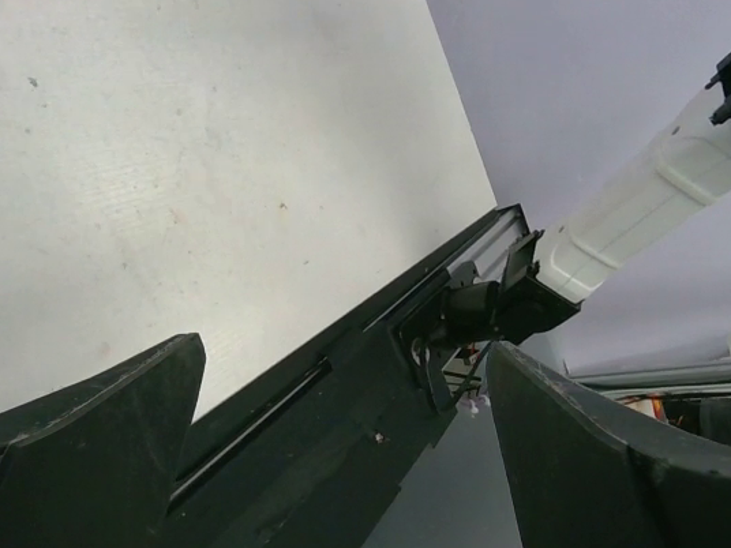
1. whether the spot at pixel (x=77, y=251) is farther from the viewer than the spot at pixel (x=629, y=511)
Yes.
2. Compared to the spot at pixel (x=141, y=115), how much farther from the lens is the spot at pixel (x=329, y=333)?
0.101 m.
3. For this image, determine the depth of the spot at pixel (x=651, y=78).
0.677 m.
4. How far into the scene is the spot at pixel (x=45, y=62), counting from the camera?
0.308 m.
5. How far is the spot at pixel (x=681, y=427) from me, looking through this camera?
1.319 m.
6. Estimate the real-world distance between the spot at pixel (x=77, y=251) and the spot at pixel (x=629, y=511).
0.306 m.
